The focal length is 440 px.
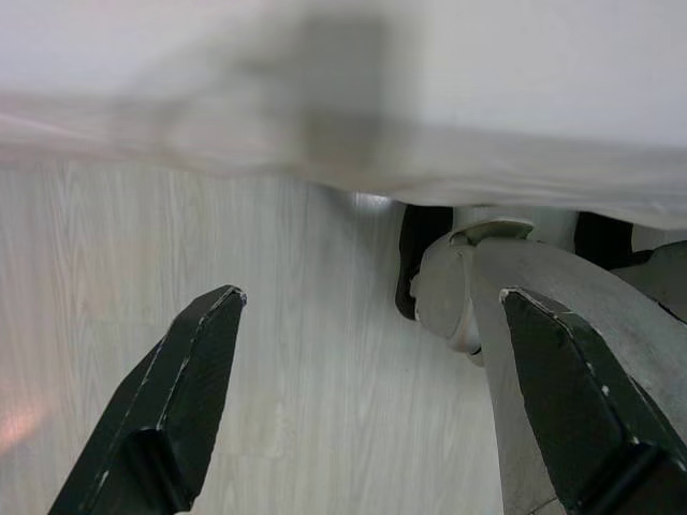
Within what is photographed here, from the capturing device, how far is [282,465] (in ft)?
2.497

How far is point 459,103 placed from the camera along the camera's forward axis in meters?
0.173

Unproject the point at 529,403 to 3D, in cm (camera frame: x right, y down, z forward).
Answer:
(4.1, 3.3, 9.6)

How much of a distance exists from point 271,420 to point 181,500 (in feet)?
2.336

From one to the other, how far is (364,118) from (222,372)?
0.415 ft

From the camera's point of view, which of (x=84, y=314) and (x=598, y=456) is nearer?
(x=598, y=456)

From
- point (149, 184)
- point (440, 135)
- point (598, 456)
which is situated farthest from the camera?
point (149, 184)

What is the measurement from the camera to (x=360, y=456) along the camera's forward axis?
0.748m

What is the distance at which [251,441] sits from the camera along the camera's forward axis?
0.754 meters

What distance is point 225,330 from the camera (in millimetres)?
98

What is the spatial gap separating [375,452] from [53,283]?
61.4cm

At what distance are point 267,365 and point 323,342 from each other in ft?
0.335

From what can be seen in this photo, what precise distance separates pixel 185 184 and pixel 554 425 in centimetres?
65.2

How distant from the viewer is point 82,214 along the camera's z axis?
0.694 metres

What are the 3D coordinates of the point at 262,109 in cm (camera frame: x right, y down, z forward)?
(-3.6, -6.2, 18.6)

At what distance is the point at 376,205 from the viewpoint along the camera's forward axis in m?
0.639

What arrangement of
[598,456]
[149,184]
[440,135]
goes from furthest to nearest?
[149,184] > [440,135] > [598,456]

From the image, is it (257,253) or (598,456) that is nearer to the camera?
(598,456)

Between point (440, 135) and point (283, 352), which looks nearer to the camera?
point (440, 135)

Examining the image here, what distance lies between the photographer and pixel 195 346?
80 mm

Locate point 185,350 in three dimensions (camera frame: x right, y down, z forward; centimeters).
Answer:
(-2.9, 1.7, 7.8)

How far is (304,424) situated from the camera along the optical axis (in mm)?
739

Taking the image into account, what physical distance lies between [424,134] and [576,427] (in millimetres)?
137
